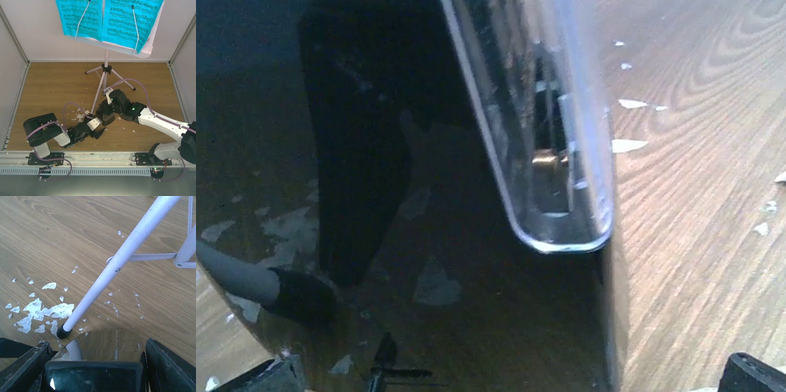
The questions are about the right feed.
the metronome near [472, 323] forward separation from fingertips along the gripper's pointing direction: 0.01 m
tool-frame planar TCP move to the metronome near [472, 323]: left: 0.01 m / up: 0.01 m
